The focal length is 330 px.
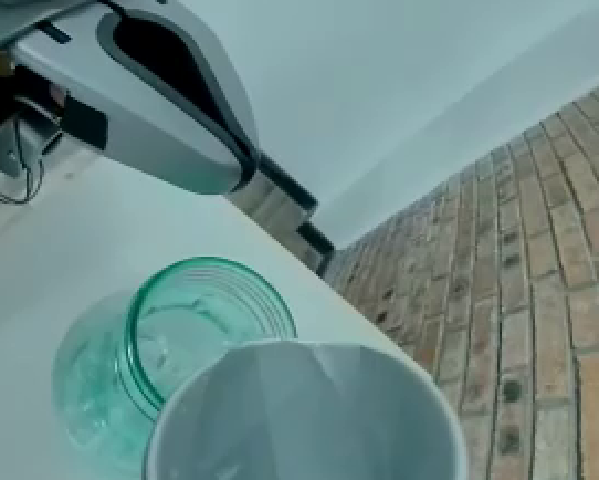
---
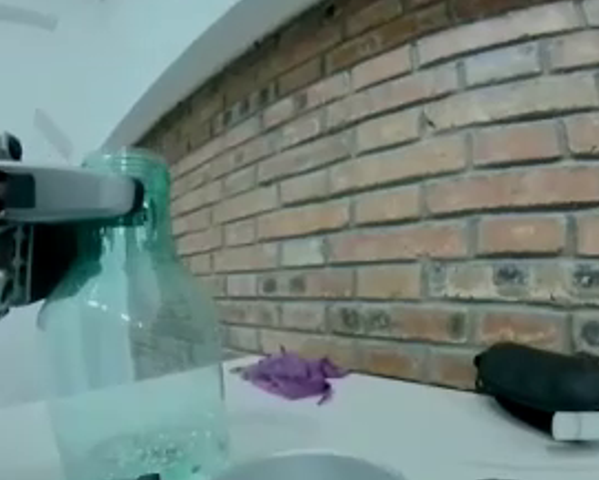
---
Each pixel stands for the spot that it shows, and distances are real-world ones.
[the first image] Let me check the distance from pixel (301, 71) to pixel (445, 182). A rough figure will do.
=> About 688 mm.
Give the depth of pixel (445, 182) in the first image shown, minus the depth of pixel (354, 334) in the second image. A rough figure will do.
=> 625 mm.
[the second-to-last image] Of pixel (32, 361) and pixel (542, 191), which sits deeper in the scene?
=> Pixel (542, 191).
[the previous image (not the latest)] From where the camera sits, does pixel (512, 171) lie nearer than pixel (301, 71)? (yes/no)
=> Yes.
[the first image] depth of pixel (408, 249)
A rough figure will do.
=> About 995 mm.
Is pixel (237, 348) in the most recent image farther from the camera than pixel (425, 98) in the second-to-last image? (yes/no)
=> No.
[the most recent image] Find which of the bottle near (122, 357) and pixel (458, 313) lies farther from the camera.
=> Pixel (458, 313).
